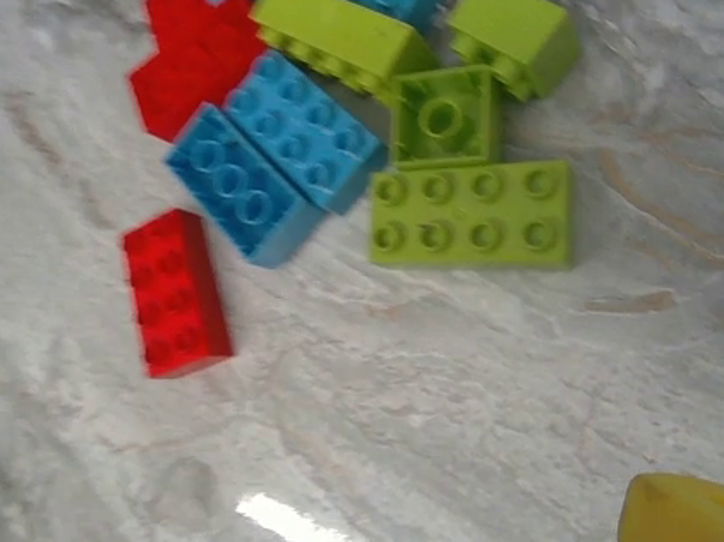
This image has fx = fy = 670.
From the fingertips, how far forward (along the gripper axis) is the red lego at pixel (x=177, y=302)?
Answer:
6.5in
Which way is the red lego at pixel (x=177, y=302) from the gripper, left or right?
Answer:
left
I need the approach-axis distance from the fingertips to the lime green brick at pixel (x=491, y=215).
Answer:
5.0in
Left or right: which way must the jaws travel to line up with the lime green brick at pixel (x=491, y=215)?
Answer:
right
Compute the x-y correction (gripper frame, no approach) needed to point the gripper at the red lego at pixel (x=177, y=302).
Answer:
left by 1.7in / down by 2.2in
